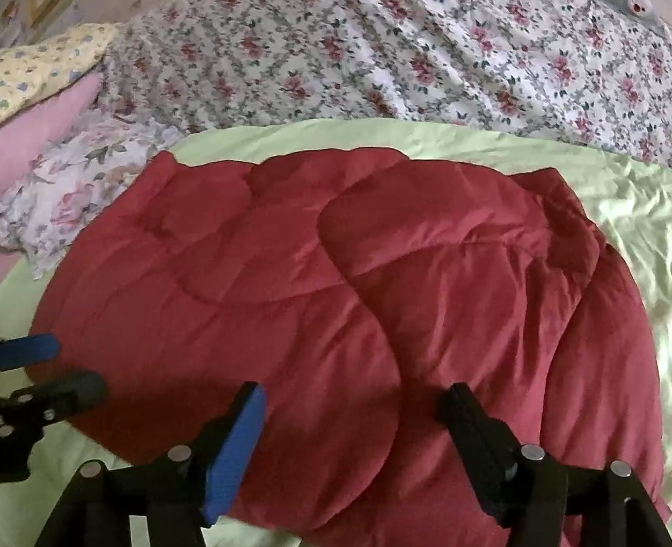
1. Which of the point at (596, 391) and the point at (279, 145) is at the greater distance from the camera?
the point at (279, 145)
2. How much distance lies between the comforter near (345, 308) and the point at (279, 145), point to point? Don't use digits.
forty-two centimetres
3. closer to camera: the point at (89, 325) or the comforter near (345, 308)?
the comforter near (345, 308)
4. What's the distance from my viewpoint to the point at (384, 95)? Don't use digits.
forty-seven centimetres
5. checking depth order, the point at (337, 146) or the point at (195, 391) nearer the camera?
the point at (195, 391)
